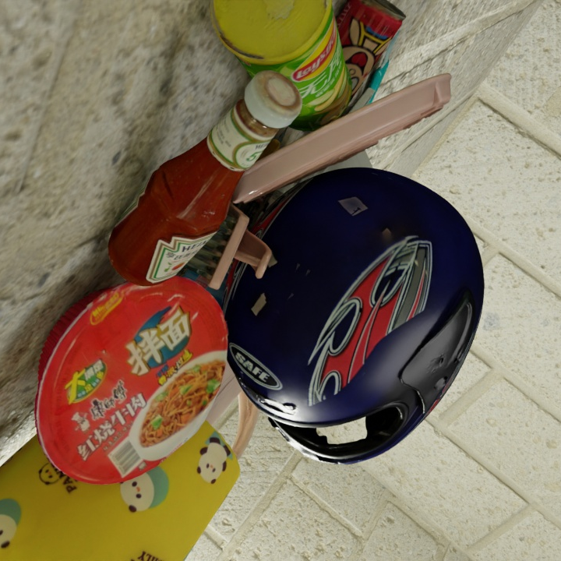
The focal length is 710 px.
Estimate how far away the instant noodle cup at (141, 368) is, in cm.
62.1
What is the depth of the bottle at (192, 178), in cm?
49.0
